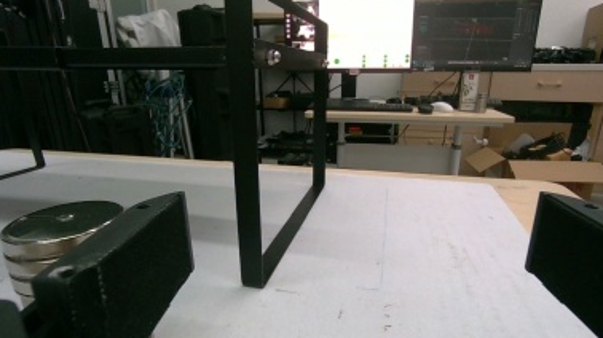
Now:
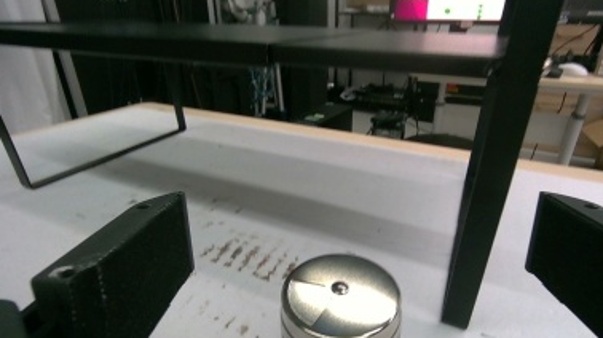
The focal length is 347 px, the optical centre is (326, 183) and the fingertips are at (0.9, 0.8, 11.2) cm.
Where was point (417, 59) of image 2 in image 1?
[177, 53]
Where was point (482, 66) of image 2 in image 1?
[219, 53]
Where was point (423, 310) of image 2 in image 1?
[230, 279]
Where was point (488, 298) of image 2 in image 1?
[295, 265]
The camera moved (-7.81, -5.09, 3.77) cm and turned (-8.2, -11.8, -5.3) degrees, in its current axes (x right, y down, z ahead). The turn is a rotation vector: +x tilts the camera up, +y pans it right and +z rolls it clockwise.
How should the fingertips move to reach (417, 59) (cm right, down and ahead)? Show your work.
Match in image 1: (177, 53)
Lens distortion: small
Corrected for the turn = (177, 53) rotated by (8.2, 11.8, 5.3) degrees = (263, -7)
Parallax in x = 263 - 417 = -154 px
Pixels from centre = 263 - 326 = -63 px
Depth = (focal length · move right - pixels from centre · move ahead) / parallax = (347 · (-7.81) - (-63) · 3.77) / (-154) = (-2710.07 - (-237.51)) / (-154) = -2472.56 / (-154) = 16.1 cm
Right of the camera = (x - centre x) · depth / focal length = (417 - 326) · 16.1 / 347 = 4.2 cm
Down from the camera = (y - centre y) · depth / focal length = (59 - 183) · 16.1 / 347 = -5.8 cm
From the fingertips = (right, down, depth) - fingertips = (4.2, -5.8, 16.1) - (0.9, 0.8, 11.2) = (3.3, -6.6, 4.9) cm
Between the fingers? no
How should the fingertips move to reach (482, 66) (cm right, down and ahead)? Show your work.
Match in image 1: (219, 53)
Lens distortion: small
Corrected for the turn = (219, 53) rotated by (8.2, 11.8, 5.3) degrees = (304, -7)
Parallax in x = 304 - 482 = -178 px
Pixels from centre = 304 - 326 = -22 px
Depth = (focal length · move right - pixels from centre · move ahead) / parallax = (347 · (-7.81) - (-22) · 3.77) / (-178) = (-2710.07 - (-82.94)) / (-178) = -2627.13 / (-178) = 14.8 cm
Right of the camera = (x - centre x) · depth / focal length = (482 - 326) · 14.8 / 347 = 6.7 cm
Down from the camera = (y - centre y) · depth / focal length = (66 - 183) · 14.8 / 347 = -5.0 cm
From the fingertips = (right, down, depth) - fingertips = (6.7, -5.0, 14.8) - (0.9, 0.8, 11.2) = (5.8, -5.8, 3.6) cm
Between the fingers? no
